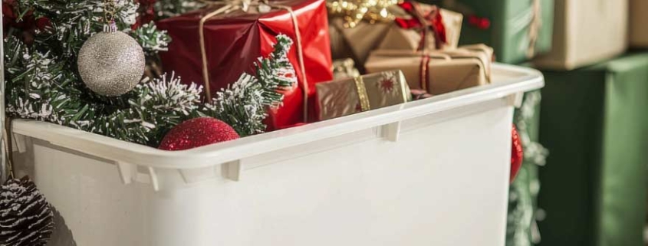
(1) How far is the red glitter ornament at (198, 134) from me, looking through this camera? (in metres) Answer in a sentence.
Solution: The red glitter ornament at (198, 134) has a depth from the camera of 1.269m.
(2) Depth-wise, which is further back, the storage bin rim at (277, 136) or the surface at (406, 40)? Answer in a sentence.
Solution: Of the storage bin rim at (277, 136) and the surface at (406, 40), the one farther from the camera is the surface at (406, 40).
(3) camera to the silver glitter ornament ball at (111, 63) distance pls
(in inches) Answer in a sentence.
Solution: From the lens, the silver glitter ornament ball at (111, 63) is about 51.3in away.
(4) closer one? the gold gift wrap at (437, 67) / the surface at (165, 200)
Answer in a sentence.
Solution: In this photo, of the gold gift wrap at (437, 67) and the surface at (165, 200), the one closer to the camera is the surface at (165, 200).
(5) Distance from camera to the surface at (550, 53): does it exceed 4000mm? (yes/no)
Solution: no
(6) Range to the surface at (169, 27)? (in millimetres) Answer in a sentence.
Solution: Looking through the camera, the surface at (169, 27) is about 1505mm away.
